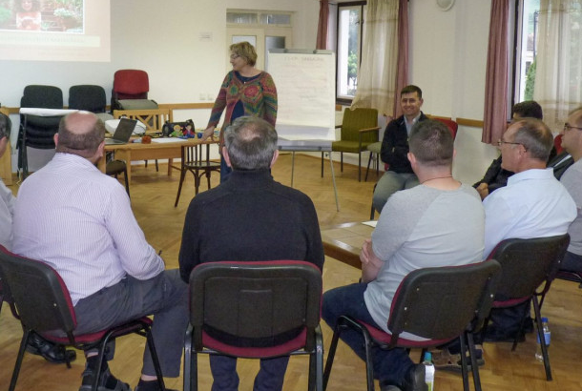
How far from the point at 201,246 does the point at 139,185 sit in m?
5.60

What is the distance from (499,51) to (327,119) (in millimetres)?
1998

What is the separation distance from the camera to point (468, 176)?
7992 mm

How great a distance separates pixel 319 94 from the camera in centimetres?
689

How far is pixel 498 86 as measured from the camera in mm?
7344

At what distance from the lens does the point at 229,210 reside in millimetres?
2340

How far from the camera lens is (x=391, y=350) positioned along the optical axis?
2828 mm

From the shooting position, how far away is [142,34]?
8.96m

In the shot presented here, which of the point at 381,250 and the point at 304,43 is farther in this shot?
the point at 304,43

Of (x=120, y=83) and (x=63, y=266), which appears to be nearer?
(x=63, y=266)

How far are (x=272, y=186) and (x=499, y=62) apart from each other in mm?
5561

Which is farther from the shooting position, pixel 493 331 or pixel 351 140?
pixel 351 140

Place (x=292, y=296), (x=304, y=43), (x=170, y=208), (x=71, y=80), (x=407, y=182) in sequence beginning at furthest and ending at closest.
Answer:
1. (x=304, y=43)
2. (x=71, y=80)
3. (x=170, y=208)
4. (x=407, y=182)
5. (x=292, y=296)

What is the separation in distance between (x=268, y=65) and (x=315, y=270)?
494 centimetres

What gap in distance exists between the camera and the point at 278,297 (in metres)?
2.25

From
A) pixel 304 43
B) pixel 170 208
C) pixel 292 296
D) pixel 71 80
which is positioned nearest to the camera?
pixel 292 296

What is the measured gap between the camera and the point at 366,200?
7267mm

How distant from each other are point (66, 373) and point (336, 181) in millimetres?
5494

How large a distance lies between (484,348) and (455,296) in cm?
132

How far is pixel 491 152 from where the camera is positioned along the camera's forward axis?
7.63 metres

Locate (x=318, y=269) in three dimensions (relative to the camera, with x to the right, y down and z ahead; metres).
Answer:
(0.09, 0.24, 2.29)

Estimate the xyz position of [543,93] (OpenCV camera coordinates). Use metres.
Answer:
(2.42, -0.98, 6.86)

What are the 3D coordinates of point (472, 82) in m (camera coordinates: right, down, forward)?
(2.01, -1.25, 7.88)
